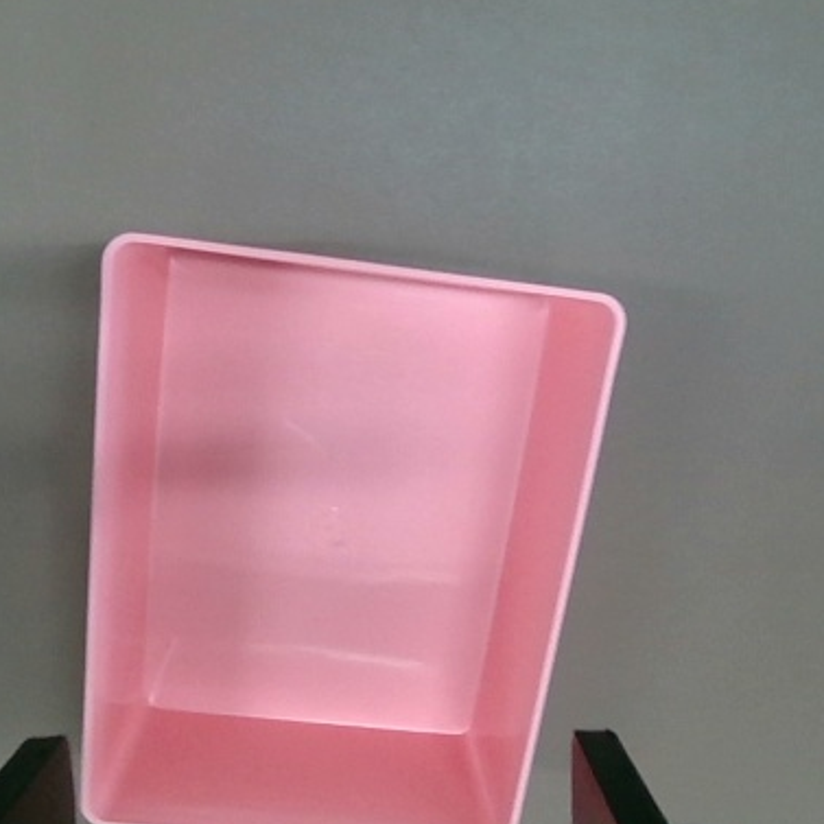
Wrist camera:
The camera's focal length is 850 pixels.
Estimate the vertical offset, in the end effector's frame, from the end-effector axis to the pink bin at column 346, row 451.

Up by 0.5 inches.

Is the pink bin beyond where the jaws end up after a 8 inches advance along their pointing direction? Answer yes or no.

Yes.

